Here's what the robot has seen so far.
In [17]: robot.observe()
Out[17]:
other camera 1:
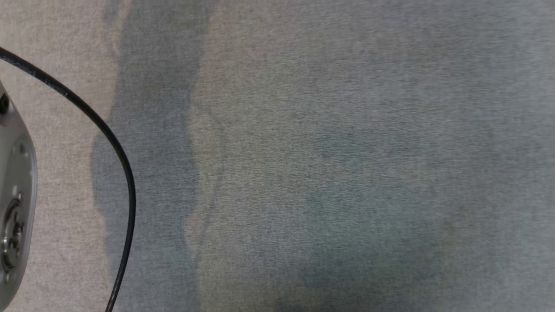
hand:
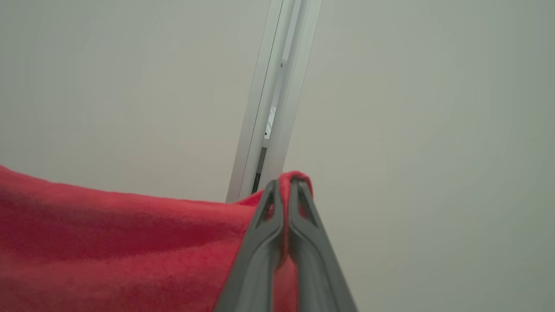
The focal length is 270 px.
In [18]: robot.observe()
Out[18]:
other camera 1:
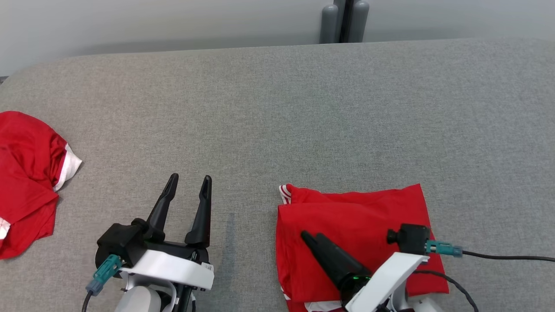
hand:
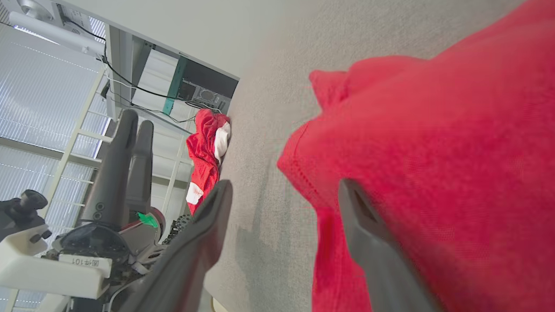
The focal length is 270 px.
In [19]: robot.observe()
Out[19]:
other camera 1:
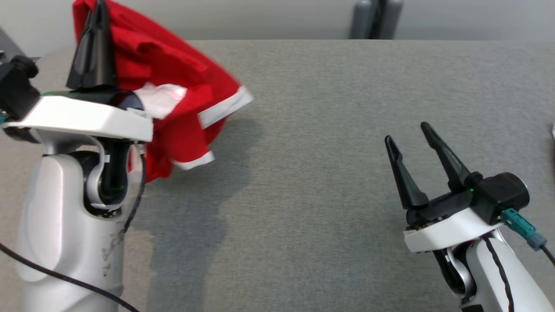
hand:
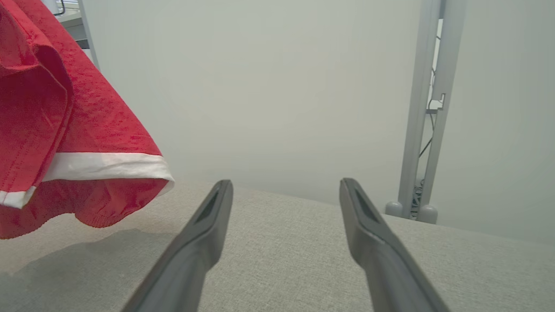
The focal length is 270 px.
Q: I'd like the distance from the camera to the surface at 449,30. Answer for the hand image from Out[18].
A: About 12.7 centimetres
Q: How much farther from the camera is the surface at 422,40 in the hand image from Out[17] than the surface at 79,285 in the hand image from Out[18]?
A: 24.6 centimetres
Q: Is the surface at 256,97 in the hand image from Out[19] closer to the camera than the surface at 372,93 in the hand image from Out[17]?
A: No
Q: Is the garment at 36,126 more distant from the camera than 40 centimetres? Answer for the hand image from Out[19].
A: No
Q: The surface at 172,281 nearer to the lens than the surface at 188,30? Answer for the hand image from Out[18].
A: Yes
